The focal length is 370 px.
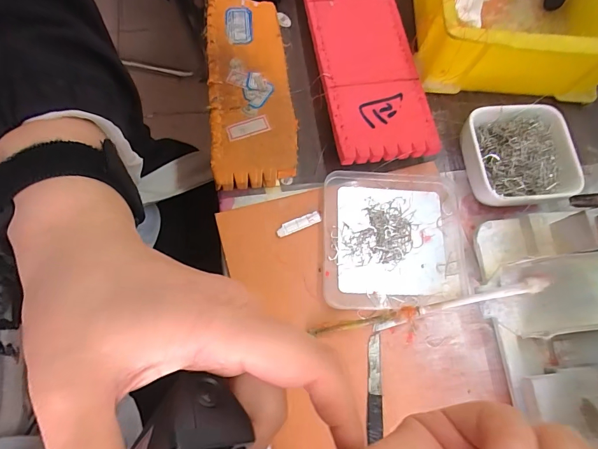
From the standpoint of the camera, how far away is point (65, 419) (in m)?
0.122

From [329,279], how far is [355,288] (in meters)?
0.020

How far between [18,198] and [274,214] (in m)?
0.163

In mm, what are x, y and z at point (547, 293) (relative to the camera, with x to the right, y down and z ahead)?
(177, 49, 266)

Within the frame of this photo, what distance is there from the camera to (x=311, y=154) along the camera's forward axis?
0.315m

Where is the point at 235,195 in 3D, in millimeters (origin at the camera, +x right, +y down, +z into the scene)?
(-50, -23, 297)

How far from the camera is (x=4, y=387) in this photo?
19.7 cm

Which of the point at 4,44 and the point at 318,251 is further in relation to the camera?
the point at 318,251

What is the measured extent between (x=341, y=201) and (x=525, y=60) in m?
0.185

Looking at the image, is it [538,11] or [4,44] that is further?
[538,11]

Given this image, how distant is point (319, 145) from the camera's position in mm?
315

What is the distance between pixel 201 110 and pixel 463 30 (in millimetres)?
896

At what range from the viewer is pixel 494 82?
1.091 feet

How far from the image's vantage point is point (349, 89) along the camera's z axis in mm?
307

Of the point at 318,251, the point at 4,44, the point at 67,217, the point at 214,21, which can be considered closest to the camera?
the point at 67,217

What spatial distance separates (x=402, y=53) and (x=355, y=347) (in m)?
0.246

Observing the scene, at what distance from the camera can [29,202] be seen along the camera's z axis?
6.46 inches

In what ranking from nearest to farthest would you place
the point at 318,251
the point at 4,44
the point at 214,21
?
1. the point at 4,44
2. the point at 318,251
3. the point at 214,21

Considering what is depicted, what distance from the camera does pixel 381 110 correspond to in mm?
303

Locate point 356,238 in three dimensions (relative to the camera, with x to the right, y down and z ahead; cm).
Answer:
(4.5, 1.1, 29.0)

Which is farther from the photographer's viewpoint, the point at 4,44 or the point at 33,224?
the point at 4,44

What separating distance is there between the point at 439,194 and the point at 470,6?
0.599 ft

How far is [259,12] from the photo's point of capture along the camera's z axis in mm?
339
